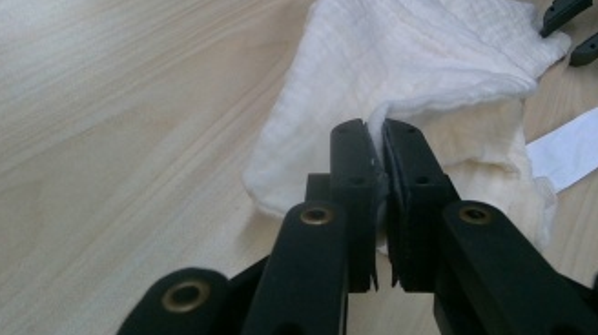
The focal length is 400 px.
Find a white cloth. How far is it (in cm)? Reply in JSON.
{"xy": [425, 53], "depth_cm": 19.7}
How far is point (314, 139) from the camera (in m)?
0.160
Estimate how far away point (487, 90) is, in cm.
16.4
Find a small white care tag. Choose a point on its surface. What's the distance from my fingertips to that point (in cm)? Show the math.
Where the fingertips would meet: at (371, 150), depth ≈ 11.2 cm
Small white care tag: at (569, 152), depth ≈ 21.9 cm
Ahead = object depth - fingertip depth = 21.9 - 11.2 = 10.7 cm
Right of the fingertips ≈ 12.1 cm
Down from the fingertips ≈ 0.7 cm
Distance = √(ahead² + right² + down²) = √(10.7² + 12.1² + 0.7²) = 16.2 cm
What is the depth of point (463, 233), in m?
0.064
